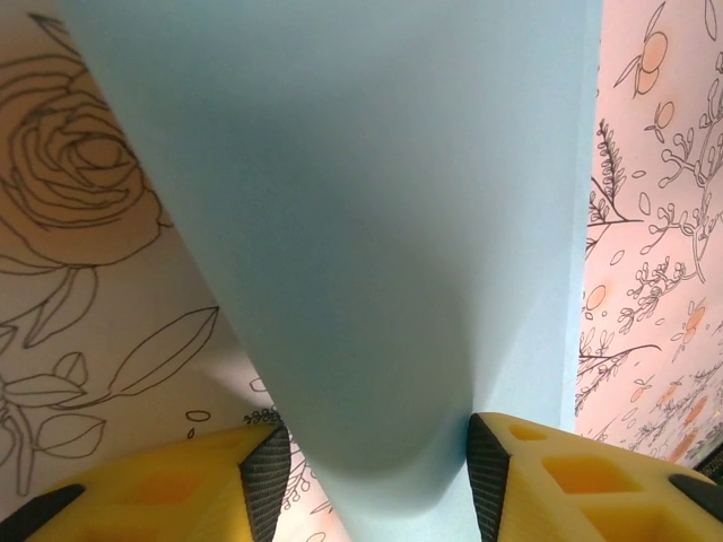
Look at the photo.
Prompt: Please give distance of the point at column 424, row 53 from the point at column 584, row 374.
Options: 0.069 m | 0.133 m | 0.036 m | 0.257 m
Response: 0.133 m

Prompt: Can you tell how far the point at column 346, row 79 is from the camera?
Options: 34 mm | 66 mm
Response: 66 mm

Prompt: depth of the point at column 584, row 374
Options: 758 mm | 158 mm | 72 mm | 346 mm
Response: 158 mm

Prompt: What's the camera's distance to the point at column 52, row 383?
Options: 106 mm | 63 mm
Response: 63 mm

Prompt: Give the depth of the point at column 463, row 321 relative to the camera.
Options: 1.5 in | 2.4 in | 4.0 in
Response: 4.0 in

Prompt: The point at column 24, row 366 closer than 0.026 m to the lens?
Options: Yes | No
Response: No

